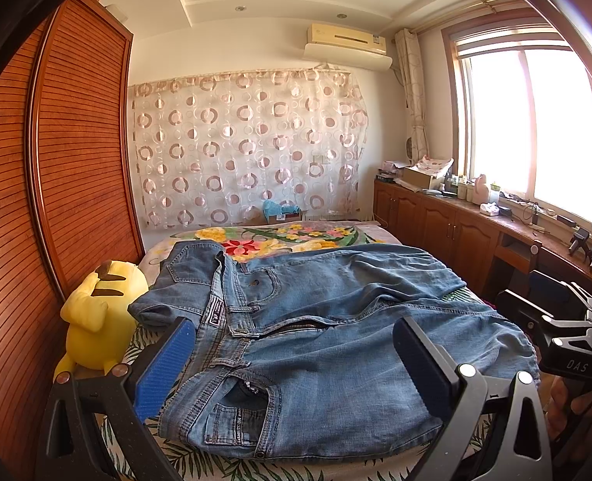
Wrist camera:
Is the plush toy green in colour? No, it is not
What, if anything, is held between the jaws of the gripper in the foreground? Nothing is held
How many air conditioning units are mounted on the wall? One unit
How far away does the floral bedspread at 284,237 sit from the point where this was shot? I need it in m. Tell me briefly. 1.3 m.
